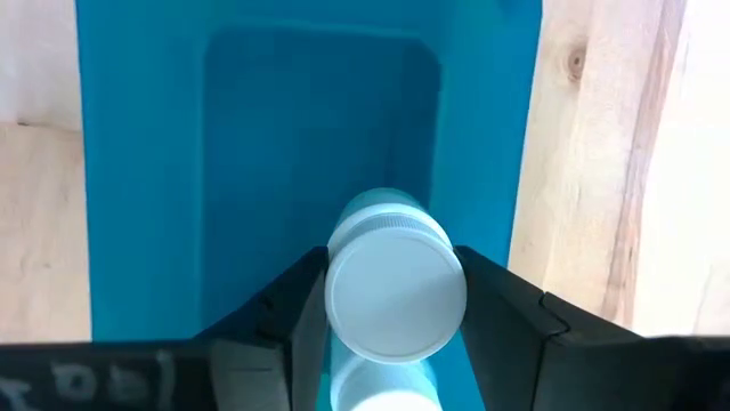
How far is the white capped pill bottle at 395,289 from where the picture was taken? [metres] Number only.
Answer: 0.088
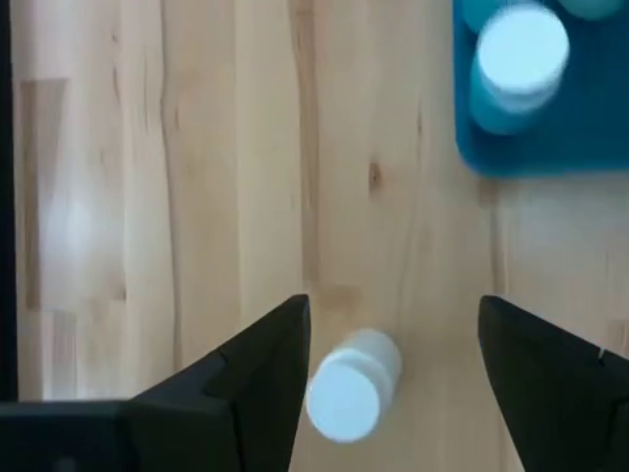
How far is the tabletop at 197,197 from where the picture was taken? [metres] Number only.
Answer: 0.338
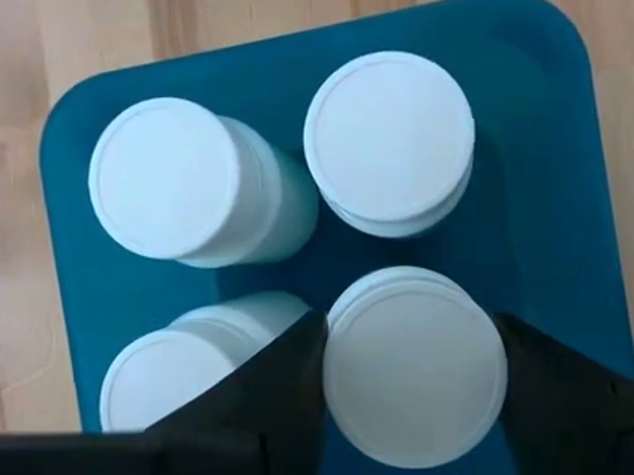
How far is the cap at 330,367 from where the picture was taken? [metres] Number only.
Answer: 0.093
